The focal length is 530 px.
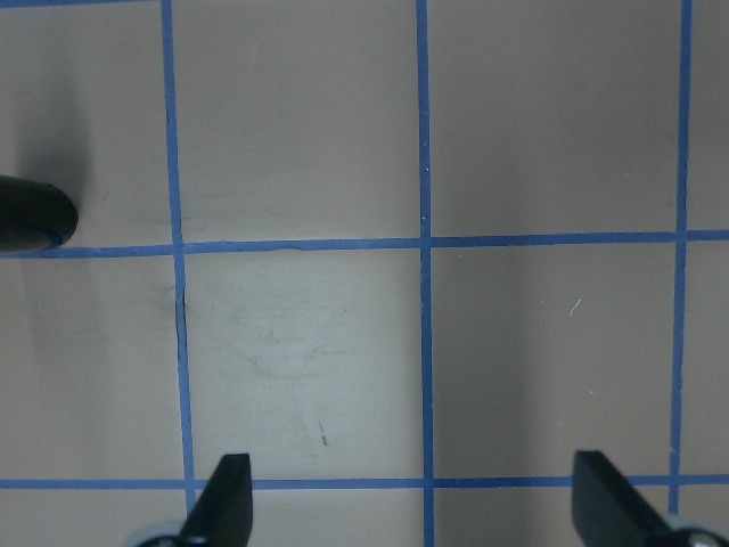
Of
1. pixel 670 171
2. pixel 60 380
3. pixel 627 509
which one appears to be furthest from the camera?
pixel 60 380

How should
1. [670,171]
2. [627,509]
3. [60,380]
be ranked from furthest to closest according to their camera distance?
[60,380]
[670,171]
[627,509]

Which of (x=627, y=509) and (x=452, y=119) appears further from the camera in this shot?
(x=452, y=119)

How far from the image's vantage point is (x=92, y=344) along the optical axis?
526mm

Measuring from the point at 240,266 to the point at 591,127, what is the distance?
0.359m

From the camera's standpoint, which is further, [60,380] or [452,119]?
[60,380]

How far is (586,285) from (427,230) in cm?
16.0

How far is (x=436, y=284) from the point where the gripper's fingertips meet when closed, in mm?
356

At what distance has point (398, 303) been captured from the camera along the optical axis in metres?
0.512

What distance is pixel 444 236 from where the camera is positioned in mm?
506

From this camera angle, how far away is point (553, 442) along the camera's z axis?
0.517 m

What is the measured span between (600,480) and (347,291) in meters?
0.394

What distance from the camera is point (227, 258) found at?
0.515 metres

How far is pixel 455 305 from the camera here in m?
0.510

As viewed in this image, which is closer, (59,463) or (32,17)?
(32,17)

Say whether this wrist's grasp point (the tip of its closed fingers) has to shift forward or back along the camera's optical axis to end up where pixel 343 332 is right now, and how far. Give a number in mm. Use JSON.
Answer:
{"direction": "forward", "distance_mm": 356}

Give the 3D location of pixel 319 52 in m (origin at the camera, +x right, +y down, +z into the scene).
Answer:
(-0.047, -0.207, 0.497)

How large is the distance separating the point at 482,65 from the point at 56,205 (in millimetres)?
417

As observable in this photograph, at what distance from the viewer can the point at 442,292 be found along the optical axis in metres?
0.510

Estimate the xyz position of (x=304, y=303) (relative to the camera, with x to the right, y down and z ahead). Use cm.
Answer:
(-6.3, 3.0, 51.5)

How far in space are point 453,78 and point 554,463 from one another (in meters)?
0.385

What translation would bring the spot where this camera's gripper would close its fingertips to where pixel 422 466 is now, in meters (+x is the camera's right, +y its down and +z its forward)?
(0.040, 0.134, 0.363)

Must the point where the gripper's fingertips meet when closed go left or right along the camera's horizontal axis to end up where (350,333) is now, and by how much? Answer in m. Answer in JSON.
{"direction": "left", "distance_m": 0.031}

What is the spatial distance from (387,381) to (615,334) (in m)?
0.224

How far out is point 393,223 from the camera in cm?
50.6

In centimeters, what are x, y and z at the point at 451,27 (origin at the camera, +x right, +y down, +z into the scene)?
(7.7, -22.8, 49.1)

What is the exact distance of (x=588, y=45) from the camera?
1.600ft
